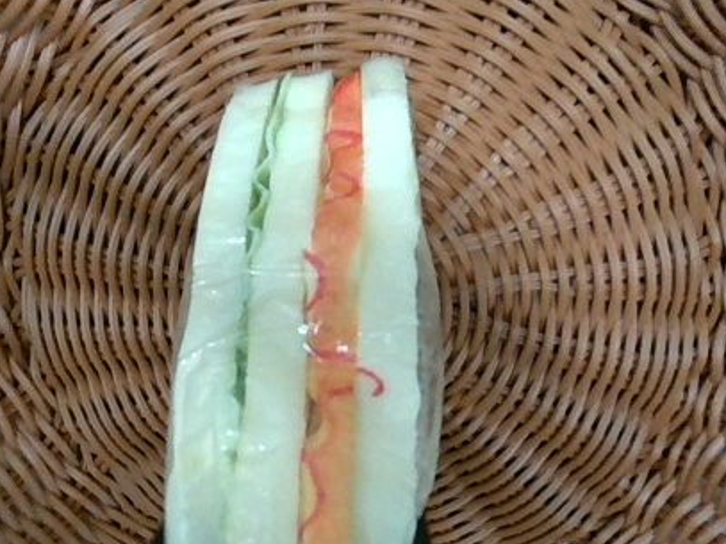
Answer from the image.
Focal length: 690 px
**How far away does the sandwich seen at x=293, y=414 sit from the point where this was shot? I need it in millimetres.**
Looks like 126 millimetres.

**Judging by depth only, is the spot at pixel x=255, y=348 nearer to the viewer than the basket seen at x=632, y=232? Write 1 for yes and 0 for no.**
1

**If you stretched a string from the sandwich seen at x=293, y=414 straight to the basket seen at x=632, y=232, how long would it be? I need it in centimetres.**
roughly 12 centimetres

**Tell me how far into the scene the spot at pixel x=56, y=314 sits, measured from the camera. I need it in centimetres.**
It's about 22 centimetres away.

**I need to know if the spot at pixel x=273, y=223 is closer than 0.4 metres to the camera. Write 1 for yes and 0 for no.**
1

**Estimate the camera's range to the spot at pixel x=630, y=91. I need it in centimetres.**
I'd say 19 centimetres.

